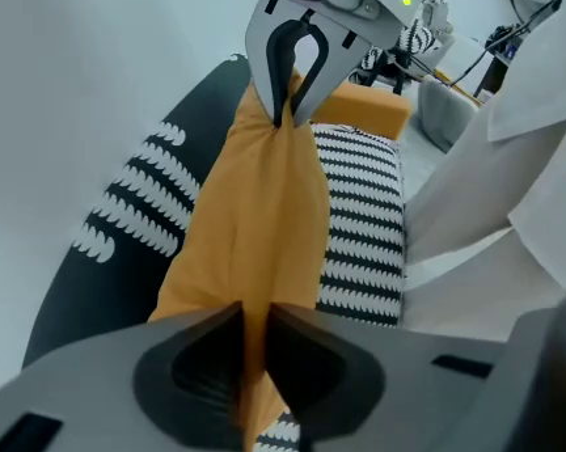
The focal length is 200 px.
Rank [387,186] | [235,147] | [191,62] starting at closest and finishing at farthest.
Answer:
[235,147] → [191,62] → [387,186]

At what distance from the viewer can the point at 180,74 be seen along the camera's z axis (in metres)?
0.35

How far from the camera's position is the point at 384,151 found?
0.72 m

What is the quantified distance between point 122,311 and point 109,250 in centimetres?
12.0

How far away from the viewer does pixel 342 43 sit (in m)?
0.11

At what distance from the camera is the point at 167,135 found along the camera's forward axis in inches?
13.32

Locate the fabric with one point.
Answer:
(260, 210)

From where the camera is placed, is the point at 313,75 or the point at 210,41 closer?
the point at 313,75

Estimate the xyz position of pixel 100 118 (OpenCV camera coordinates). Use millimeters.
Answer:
(-295, -174, 210)

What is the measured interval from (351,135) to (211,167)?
57.3 cm

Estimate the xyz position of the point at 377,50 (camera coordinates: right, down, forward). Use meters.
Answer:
(0.533, -0.876, 0.767)

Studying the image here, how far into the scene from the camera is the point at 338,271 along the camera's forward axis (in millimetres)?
518

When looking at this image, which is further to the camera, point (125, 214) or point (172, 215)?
point (172, 215)

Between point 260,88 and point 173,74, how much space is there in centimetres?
36.6

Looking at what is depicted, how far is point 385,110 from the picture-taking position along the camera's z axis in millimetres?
641

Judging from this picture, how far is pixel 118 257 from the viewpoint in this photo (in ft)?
0.88

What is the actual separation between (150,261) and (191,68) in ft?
1.58

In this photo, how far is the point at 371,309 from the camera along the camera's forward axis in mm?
488
